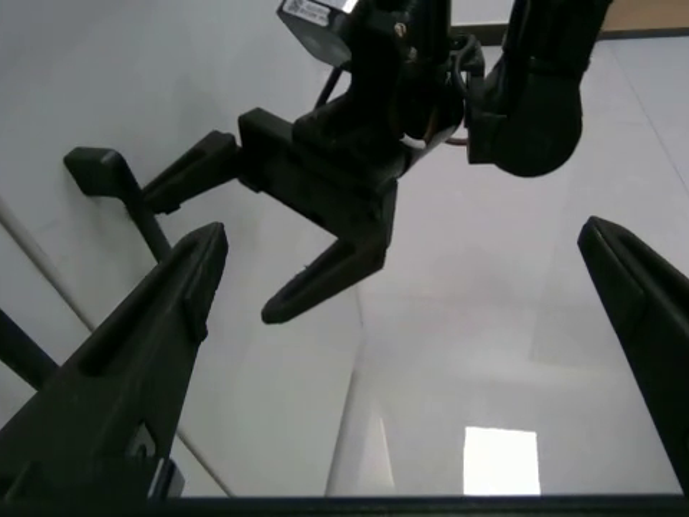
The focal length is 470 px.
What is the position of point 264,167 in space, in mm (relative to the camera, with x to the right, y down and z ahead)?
(-43, -50, 260)

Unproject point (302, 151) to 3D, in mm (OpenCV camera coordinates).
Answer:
(-22, -54, 242)

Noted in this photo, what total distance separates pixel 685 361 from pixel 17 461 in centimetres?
10.8

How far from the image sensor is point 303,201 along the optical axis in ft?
0.845

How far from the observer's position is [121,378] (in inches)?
3.17

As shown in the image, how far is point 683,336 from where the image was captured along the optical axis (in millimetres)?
81

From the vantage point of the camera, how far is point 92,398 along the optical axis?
7.6 centimetres

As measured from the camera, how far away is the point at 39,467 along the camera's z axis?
6.6 cm

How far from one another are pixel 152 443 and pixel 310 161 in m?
0.177

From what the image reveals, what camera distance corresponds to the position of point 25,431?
0.237 feet

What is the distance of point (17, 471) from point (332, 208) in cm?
19.3

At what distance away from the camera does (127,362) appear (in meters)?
0.085

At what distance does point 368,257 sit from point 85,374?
16.2cm

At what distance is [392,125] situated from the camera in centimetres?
24.0

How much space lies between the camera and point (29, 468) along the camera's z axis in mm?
66

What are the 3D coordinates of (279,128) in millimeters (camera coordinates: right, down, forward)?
(-35, -69, 253)
